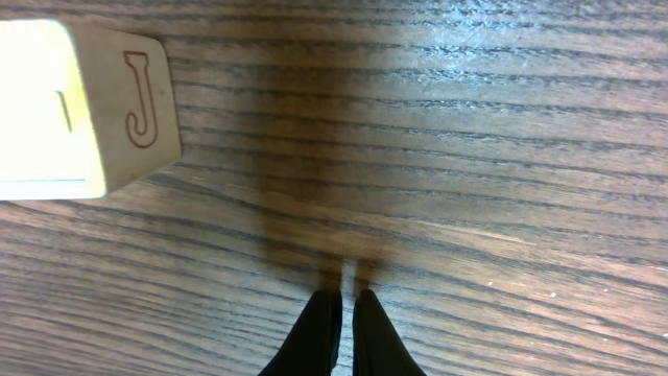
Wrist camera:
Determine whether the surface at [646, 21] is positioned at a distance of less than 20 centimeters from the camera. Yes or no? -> Yes.
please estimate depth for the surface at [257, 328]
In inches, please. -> About 4.2 inches from the camera.
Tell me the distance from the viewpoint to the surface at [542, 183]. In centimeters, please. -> 8.9 centimeters.
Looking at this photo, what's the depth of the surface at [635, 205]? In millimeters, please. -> The camera is 89 millimeters from the surface at [635, 205].
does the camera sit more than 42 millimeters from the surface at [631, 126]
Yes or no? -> Yes.
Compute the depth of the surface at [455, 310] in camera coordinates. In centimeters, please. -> About 10.1 centimeters.
